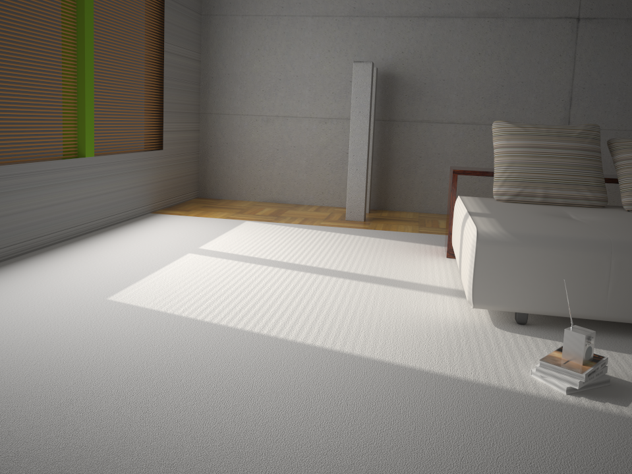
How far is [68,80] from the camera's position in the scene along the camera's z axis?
466 centimetres

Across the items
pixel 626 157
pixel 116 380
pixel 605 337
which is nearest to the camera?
pixel 116 380

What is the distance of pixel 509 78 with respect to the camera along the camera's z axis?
6618 millimetres

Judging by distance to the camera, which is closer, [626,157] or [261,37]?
[626,157]

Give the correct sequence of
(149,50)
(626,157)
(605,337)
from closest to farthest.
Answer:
1. (605,337)
2. (626,157)
3. (149,50)

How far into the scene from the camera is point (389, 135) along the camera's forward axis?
6.98 metres

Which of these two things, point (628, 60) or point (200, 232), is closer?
point (200, 232)

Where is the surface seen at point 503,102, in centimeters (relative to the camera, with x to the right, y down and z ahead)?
(218, -156, 668)

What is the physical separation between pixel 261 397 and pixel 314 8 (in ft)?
18.6

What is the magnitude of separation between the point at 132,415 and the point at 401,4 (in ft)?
19.4

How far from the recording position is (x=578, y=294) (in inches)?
120

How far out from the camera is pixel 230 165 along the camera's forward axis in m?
7.39

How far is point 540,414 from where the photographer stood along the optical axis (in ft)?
7.36

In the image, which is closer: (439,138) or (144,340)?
(144,340)

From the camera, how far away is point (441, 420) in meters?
2.17

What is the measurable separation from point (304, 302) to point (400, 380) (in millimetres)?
1074

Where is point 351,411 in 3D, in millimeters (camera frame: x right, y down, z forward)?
(131, 639, 2200)

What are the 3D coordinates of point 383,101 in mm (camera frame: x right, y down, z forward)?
(809, -1625, 6914)

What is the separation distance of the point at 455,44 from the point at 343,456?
5.78 meters

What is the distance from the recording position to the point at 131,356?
8.50 feet

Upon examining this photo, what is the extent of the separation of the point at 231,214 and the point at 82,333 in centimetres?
362

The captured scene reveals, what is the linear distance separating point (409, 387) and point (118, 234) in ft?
11.3

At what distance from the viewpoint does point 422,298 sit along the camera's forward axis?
361 centimetres
